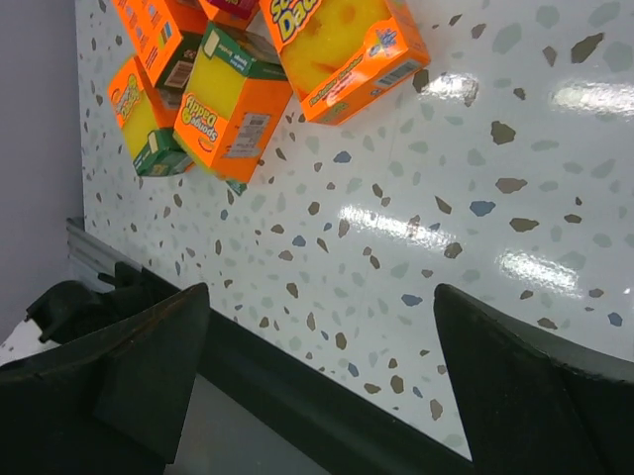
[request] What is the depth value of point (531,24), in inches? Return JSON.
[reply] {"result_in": 10.3}
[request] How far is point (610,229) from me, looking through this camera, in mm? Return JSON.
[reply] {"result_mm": 256}
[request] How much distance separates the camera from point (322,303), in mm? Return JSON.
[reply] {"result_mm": 414}
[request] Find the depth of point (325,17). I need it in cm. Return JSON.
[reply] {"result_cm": 31.0}
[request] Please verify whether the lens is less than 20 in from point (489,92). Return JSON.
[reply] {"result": true}
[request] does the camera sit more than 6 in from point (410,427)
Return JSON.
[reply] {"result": true}
